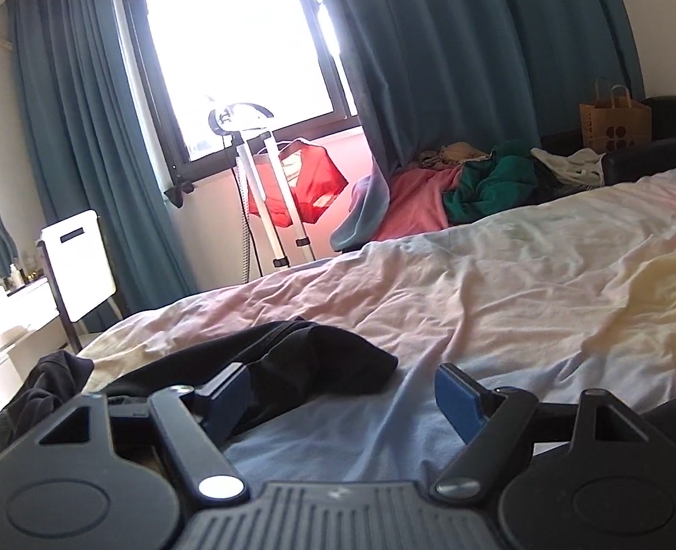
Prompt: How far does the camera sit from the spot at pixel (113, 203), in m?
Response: around 1.84 m

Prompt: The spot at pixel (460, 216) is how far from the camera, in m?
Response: around 1.21 m

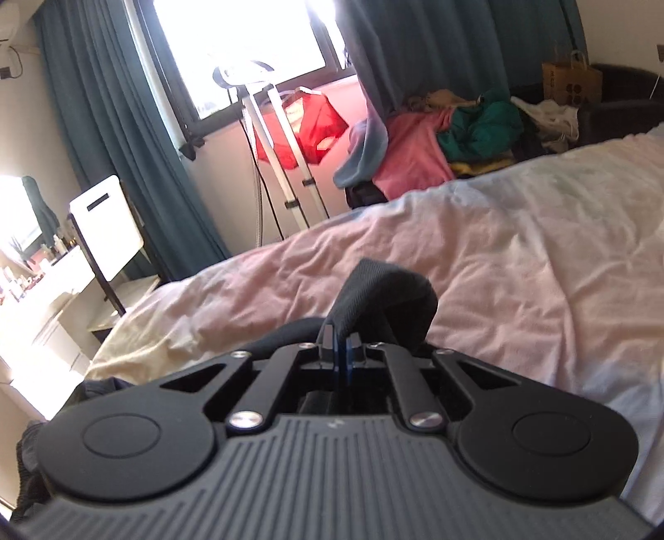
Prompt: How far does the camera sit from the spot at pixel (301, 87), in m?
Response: around 1.03 m

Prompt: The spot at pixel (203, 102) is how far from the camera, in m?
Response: around 1.49 m

